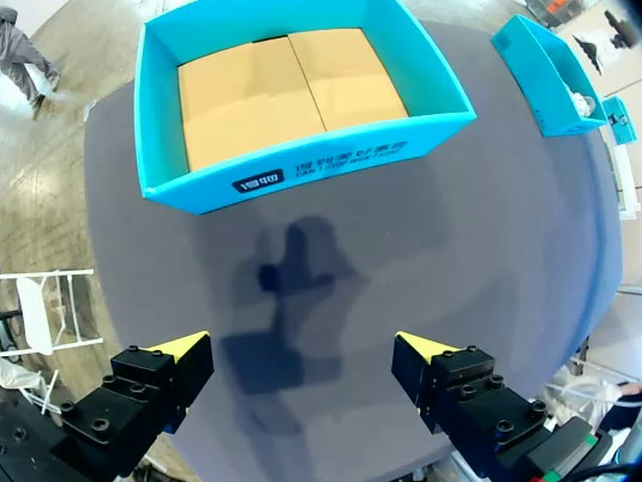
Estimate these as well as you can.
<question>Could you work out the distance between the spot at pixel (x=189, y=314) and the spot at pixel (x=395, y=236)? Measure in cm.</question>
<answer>33</answer>
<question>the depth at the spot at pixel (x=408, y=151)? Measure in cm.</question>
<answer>32</answer>
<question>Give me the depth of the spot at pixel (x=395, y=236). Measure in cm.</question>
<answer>36</answer>
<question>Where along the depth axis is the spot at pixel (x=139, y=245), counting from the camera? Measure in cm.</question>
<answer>32</answer>
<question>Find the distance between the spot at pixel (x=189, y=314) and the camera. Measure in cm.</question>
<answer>33</answer>
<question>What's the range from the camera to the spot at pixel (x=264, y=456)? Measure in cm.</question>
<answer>34</answer>
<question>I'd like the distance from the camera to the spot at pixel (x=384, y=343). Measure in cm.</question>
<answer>36</answer>
